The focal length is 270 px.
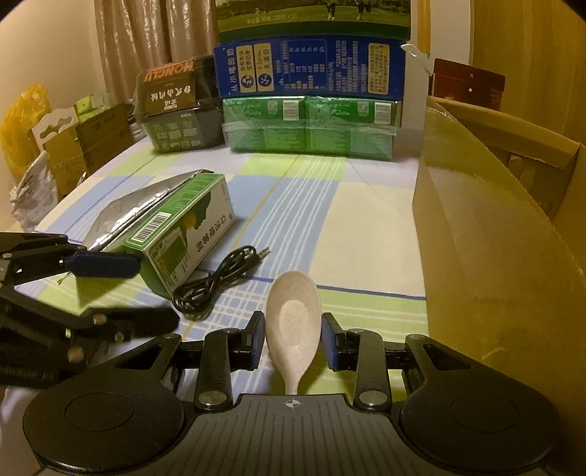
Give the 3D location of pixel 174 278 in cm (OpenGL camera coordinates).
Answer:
(-9.5, -2.0, -20.9)

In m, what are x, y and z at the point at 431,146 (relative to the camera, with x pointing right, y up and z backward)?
(0.117, 0.090, -0.197)

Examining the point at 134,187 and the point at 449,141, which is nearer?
the point at 449,141

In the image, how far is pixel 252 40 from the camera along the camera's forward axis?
301 millimetres

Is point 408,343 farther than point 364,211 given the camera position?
No

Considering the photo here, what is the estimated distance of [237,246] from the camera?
0.258m

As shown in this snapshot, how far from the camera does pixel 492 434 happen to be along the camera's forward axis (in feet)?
0.118

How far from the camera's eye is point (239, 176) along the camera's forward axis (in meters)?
0.365

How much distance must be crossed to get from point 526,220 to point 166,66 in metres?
0.516

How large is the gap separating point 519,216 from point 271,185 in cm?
30.0

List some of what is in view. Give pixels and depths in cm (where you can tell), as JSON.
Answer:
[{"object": "dark tub", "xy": [171, 113], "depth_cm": 39.6}, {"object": "yellow bag", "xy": [22, 121]}, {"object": "white spoon", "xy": [293, 322], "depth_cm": 14.2}, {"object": "green carton", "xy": [182, 234], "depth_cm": 21.3}, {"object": "checked tablecloth", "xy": [348, 219], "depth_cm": 27.8}, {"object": "open cardboard box", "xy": [494, 238], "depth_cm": 8.7}]

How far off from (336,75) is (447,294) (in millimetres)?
318

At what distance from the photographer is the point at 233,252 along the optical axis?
0.239 metres

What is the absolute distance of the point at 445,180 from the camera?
0.159 m

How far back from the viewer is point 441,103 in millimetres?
196

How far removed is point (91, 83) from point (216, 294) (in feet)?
6.781

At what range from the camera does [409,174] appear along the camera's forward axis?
34.6cm

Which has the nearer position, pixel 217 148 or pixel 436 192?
pixel 436 192
